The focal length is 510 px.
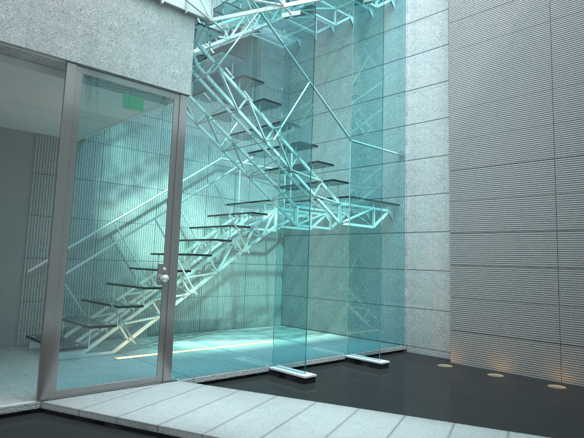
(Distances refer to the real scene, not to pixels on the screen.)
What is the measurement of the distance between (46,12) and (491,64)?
12.7 ft

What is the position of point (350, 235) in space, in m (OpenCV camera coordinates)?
(0.57, 0.33, 4.91)

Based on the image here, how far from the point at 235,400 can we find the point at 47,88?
2472 mm

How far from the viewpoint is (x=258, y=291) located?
4.09m

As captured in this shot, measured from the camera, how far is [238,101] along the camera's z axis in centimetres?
408

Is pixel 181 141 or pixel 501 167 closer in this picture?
pixel 181 141

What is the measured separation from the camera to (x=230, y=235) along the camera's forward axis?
394cm

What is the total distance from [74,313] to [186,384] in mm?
890

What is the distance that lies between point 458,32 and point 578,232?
2305 mm

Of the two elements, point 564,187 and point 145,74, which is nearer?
point 145,74

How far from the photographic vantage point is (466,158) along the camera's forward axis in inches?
195

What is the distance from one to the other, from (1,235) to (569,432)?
4682mm

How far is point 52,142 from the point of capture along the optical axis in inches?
195

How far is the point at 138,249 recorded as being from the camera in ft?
11.2

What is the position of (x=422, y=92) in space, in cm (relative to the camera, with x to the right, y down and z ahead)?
(145, -121, 561)

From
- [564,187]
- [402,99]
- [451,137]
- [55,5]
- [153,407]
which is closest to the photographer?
[153,407]

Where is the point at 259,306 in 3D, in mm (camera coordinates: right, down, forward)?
(-265, 850, 4088)

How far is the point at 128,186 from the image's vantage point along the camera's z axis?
11.1ft

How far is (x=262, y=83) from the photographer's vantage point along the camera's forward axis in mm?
4269

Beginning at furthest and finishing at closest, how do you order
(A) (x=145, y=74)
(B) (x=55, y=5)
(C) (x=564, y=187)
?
(C) (x=564, y=187) > (A) (x=145, y=74) > (B) (x=55, y=5)

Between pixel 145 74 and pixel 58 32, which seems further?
pixel 145 74

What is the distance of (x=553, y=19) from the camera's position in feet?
14.7

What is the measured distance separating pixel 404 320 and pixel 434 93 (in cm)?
249
